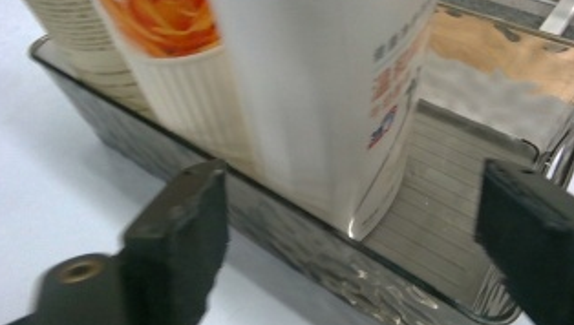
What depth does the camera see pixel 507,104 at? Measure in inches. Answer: 9.2
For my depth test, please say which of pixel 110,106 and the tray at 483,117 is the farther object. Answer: tray at 483,117
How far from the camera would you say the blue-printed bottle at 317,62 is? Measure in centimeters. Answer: 10.6
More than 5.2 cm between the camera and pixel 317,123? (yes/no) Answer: yes
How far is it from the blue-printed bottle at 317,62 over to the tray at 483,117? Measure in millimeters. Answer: 188
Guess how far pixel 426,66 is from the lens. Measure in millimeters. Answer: 252
